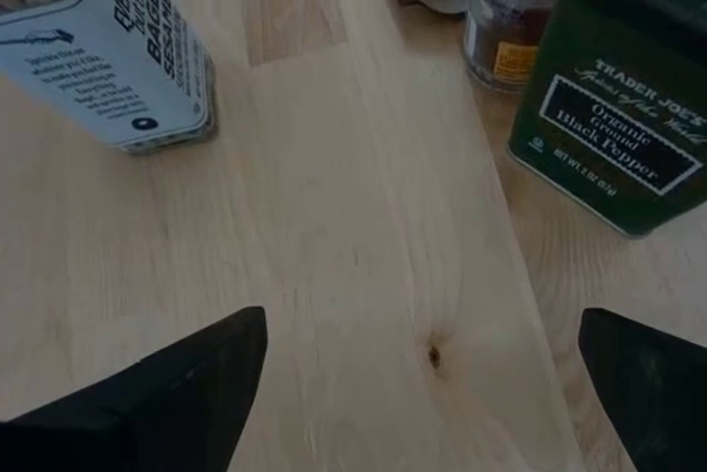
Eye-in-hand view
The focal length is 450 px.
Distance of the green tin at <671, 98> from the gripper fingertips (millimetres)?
76 millimetres.
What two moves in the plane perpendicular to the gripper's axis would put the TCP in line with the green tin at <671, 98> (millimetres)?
53 millimetres right, then 54 millimetres up.
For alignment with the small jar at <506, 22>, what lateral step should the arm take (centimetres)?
2.8 centimetres right.
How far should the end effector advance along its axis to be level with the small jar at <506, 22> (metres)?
0.059 metres.
